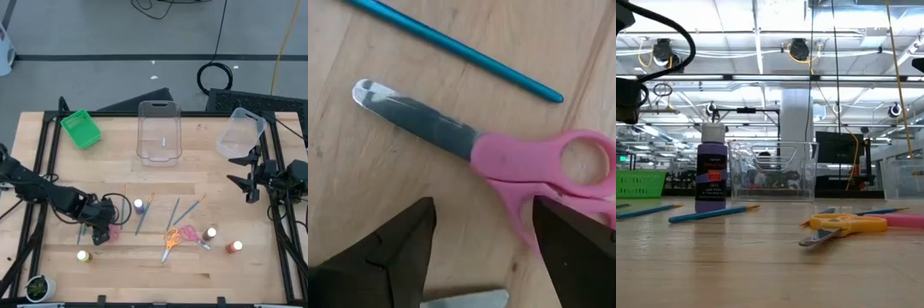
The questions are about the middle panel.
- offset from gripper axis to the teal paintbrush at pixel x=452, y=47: Left by 1 cm / up by 6 cm
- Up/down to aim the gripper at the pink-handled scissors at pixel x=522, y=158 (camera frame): Up
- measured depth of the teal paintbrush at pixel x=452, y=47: 10 cm
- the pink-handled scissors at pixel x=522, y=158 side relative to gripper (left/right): Right
